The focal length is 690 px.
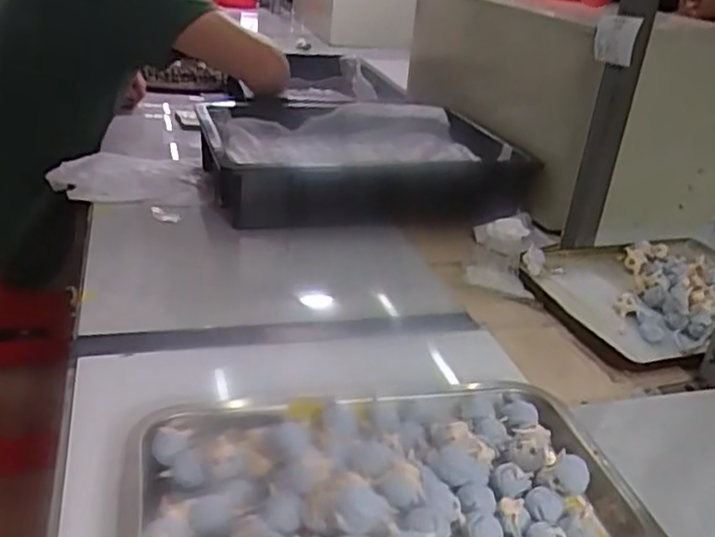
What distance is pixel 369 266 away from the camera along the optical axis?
948 mm

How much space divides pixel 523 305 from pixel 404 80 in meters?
0.976

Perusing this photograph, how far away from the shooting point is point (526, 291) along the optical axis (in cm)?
84.7

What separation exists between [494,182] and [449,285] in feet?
0.582

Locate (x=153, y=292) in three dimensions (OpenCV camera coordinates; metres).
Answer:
(-0.309, 0.036, 1.046)

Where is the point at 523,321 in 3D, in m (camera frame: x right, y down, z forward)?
(0.188, 0.060, 0.789)

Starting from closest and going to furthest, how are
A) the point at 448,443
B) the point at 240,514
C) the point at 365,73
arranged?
the point at 240,514 < the point at 448,443 < the point at 365,73

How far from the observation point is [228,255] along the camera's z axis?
3.187 feet

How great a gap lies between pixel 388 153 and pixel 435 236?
1.024 ft

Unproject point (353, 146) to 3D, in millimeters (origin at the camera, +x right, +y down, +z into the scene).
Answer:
(-6, -210, 1200)

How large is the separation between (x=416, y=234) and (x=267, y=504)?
1.704 feet

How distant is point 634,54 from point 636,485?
1.686ft

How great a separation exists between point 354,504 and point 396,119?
91.2cm

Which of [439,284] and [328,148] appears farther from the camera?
[328,148]

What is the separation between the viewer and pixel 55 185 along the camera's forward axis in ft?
3.309

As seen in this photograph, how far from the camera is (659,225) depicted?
1.173 metres

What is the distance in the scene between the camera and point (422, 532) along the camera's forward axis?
40.4cm

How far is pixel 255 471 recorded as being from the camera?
1.583ft

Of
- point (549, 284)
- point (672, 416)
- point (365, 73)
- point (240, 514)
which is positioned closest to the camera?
point (240, 514)

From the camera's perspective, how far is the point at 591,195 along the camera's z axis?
0.978 m

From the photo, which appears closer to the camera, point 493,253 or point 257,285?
point 493,253

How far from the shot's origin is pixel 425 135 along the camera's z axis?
3.989 ft

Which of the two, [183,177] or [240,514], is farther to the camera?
[183,177]
